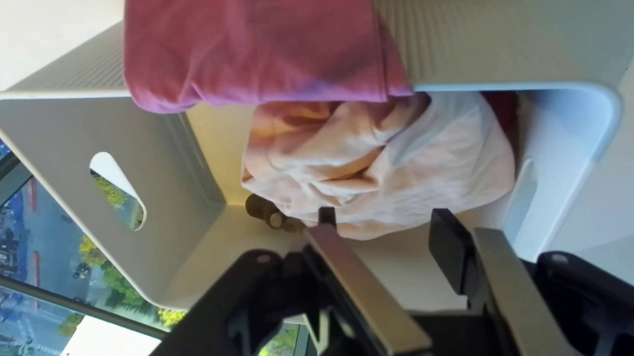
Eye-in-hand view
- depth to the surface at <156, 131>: 403 mm
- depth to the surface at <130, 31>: 210 mm
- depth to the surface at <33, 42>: 387 mm
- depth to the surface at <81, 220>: 322 mm
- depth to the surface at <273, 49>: 188 mm
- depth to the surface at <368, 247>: 439 mm
